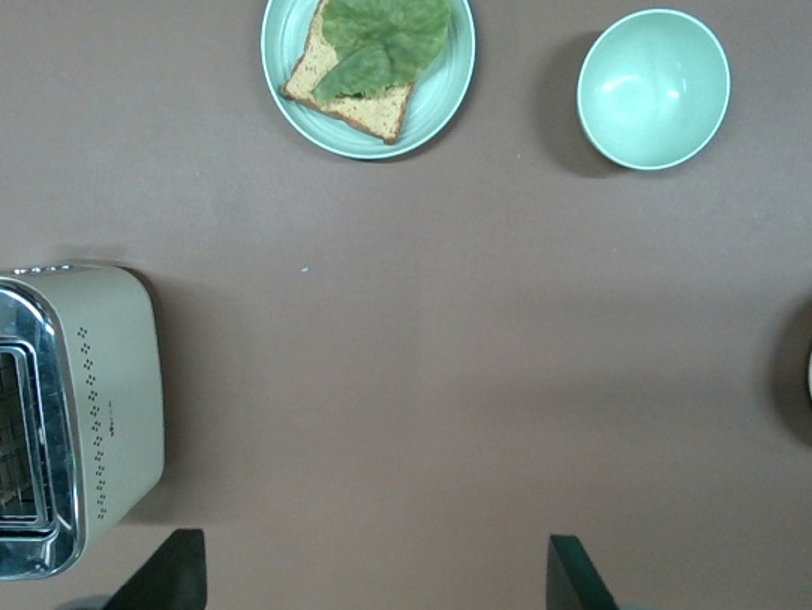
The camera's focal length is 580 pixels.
what depth is the toaster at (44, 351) at
I need it in centimeters. Format: JSON
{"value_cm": 43.8}
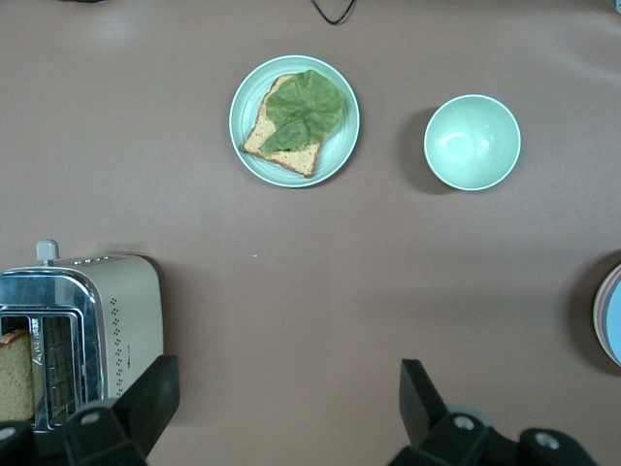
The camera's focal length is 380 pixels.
what depth is the toaster at
I need it in centimeters. Format: JSON
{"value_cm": 44.6}
